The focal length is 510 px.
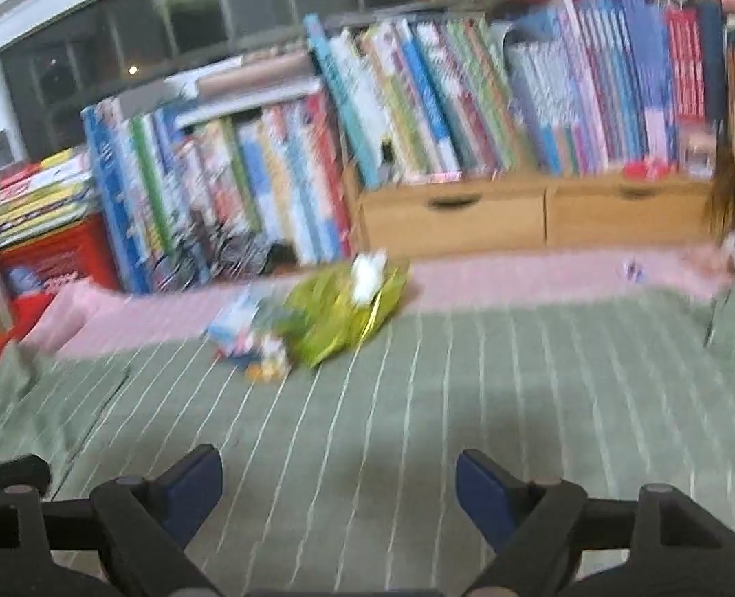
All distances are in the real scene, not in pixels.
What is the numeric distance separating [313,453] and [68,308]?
498 millimetres

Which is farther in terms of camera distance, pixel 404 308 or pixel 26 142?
pixel 26 142

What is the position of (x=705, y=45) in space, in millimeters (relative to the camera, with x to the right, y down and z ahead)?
(427, -327, 484)

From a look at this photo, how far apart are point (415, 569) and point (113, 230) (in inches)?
24.20

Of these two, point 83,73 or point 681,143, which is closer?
point 681,143

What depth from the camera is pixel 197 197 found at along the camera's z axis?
0.67 m

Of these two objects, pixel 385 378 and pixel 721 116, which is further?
pixel 721 116

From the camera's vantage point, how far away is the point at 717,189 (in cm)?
52.8

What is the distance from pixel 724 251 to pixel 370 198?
441mm

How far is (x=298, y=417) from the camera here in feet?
1.33

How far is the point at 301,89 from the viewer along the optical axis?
23.04 inches

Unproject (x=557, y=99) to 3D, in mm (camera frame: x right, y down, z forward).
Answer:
(227, -240, 550)

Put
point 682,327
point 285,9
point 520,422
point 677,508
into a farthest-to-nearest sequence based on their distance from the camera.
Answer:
point 285,9 → point 682,327 → point 520,422 → point 677,508

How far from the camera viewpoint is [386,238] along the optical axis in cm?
64.7

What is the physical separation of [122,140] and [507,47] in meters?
0.51

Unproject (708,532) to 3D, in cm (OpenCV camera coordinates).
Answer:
(5.7, 3.7, 6.4)

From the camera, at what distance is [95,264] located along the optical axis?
667 millimetres

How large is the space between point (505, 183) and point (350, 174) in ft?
0.63

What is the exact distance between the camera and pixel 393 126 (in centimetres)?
63.8

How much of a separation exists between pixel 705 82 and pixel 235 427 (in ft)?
2.22

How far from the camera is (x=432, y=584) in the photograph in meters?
0.26

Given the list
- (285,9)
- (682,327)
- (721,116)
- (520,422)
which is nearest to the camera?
(520,422)

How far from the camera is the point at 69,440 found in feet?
1.36
